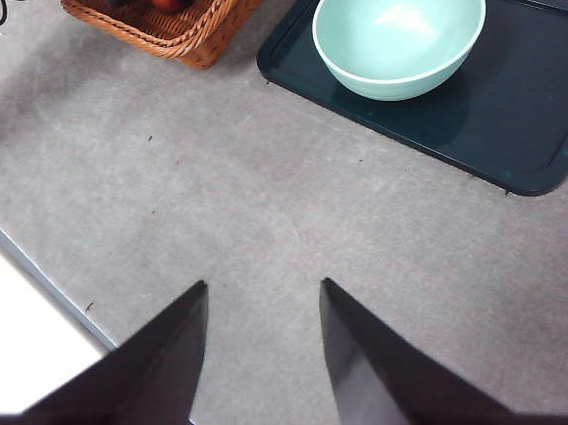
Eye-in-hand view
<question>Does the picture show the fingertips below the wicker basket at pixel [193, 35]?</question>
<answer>yes</answer>
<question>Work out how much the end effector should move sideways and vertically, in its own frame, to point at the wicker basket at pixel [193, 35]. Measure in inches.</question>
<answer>2.2 in to the left and 2.3 in up</answer>
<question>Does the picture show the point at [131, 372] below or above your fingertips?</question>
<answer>below</answer>
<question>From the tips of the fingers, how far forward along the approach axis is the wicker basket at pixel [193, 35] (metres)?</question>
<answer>0.285 m</answer>
